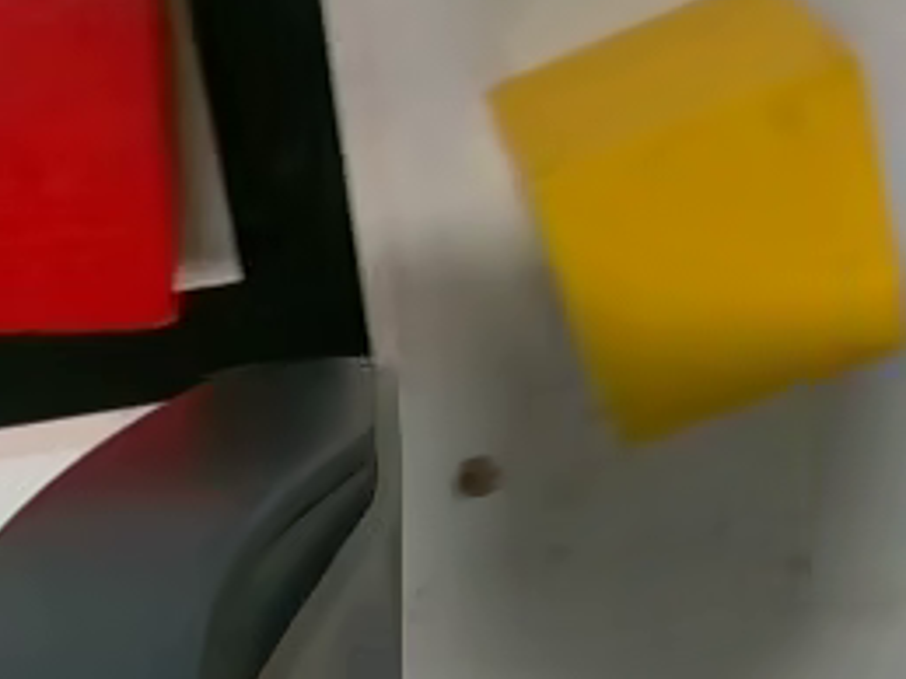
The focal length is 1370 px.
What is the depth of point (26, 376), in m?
0.215
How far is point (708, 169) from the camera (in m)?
0.162
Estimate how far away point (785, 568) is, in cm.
24.7
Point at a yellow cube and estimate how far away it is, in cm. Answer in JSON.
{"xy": [690, 152], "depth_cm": 16.1}
